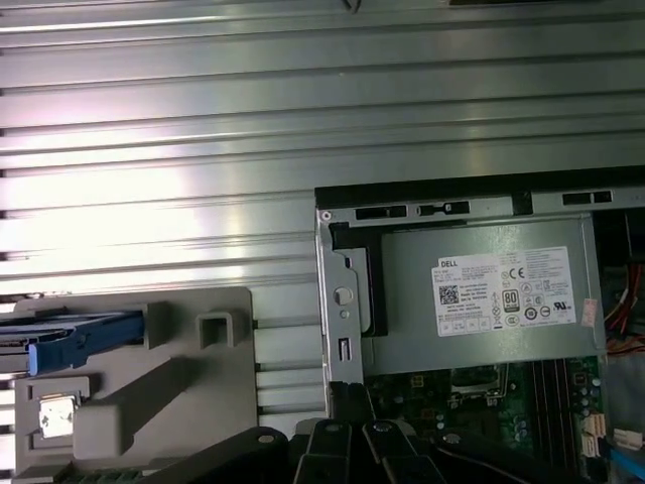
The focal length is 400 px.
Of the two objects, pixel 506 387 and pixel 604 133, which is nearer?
pixel 506 387

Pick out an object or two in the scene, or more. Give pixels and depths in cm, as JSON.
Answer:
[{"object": "grey fixture", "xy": [172, 388], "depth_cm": 33.1}, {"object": "disk", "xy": [90, 337], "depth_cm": 25.0}]

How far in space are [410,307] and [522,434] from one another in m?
0.224

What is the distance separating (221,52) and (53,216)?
0.225m

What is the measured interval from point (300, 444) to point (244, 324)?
0.263 metres

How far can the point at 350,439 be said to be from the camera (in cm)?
10.6

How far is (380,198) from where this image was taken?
8.26 inches

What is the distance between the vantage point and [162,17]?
38.9 centimetres

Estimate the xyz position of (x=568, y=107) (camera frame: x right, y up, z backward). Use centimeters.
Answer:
(24.4, 13.8, -39.0)

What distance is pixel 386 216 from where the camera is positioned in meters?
0.210

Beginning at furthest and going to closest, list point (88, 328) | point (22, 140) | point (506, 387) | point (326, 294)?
point (22, 140)
point (506, 387)
point (88, 328)
point (326, 294)

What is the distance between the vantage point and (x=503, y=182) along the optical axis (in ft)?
0.691

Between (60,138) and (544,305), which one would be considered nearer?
(544,305)

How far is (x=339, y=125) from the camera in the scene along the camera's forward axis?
1.263 ft

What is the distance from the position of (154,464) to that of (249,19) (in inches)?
16.72

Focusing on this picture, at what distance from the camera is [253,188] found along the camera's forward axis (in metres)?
0.380

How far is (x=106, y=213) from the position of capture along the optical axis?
0.377 metres

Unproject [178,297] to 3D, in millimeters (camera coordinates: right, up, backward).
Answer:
(-133, -47, -368)
